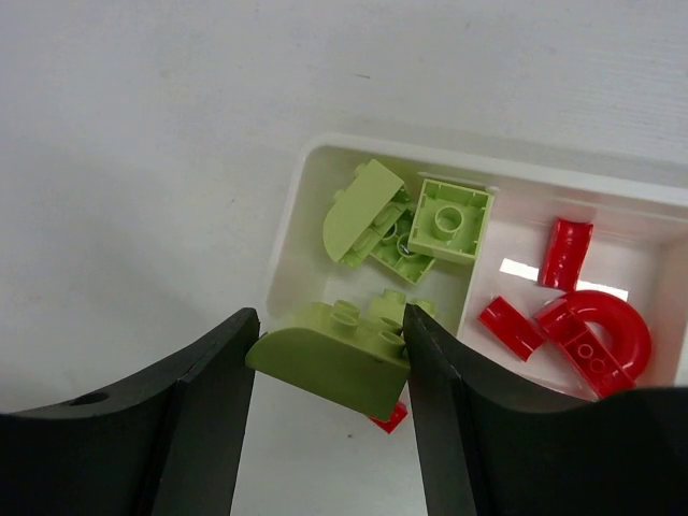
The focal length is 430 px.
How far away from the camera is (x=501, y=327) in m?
0.21

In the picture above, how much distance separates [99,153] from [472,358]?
0.32 m

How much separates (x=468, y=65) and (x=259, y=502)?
28.6cm

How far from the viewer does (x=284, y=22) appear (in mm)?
283

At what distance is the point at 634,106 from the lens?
0.724 feet

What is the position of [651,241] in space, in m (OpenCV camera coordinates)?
(0.145, -0.009, 0.199)

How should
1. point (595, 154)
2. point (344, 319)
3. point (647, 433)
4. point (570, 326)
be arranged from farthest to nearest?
1. point (595, 154)
2. point (570, 326)
3. point (344, 319)
4. point (647, 433)

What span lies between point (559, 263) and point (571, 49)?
12.2cm

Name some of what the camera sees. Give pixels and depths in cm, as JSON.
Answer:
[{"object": "lime green curved brick", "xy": [328, 359], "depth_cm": 12.9}]

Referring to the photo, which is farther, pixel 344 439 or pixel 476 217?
pixel 344 439

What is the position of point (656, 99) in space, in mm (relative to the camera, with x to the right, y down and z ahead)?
(161, -84, 218)

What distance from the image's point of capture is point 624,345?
0.629 feet

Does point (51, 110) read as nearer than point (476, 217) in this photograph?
No

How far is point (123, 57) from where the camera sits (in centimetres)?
31.6

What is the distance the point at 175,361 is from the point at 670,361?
190mm

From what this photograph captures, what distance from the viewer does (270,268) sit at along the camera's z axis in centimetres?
19.7

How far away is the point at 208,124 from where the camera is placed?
0.29m

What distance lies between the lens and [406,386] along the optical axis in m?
0.23
